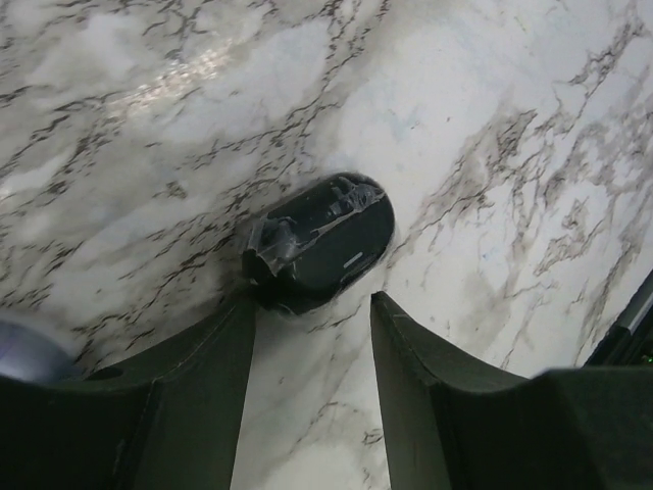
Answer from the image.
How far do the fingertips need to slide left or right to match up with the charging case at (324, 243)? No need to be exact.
5 mm to the right

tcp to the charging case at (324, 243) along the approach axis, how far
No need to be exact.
6 mm

